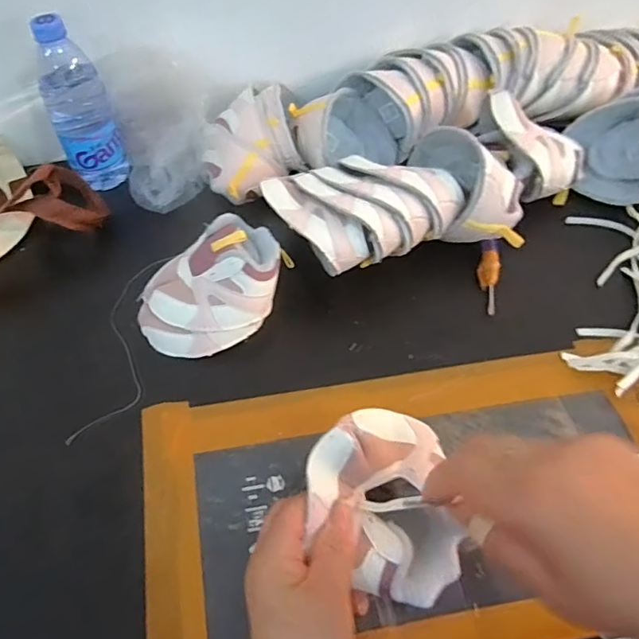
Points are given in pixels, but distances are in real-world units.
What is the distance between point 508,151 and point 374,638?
1.580 feet

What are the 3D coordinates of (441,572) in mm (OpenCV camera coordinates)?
(79, 169, 365)

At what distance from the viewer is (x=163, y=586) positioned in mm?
374

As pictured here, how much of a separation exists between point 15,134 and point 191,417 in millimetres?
447

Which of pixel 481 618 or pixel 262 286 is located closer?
pixel 481 618

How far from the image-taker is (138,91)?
1.832 feet

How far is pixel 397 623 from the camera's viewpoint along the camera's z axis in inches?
14.66

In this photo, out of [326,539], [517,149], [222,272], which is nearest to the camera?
[326,539]

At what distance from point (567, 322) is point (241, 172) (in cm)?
36.2

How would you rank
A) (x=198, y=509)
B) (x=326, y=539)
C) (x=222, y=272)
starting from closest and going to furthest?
1. (x=326, y=539)
2. (x=198, y=509)
3. (x=222, y=272)

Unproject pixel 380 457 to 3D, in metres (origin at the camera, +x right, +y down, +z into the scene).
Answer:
(0.041, 0.096, 0.374)

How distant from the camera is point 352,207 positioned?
46.8cm

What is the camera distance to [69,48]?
0.49 m

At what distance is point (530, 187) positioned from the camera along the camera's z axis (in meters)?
0.56

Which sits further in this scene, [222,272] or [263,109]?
[263,109]

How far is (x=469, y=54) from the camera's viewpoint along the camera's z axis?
2.000 ft

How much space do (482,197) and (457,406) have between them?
19.6 cm

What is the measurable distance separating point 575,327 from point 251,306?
30.8 cm

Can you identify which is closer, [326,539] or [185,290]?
[326,539]

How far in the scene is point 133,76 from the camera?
0.55 metres

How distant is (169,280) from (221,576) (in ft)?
0.83

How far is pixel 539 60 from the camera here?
23.62 inches

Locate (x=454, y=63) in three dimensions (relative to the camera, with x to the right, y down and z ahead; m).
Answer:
(0.156, -0.303, 0.605)
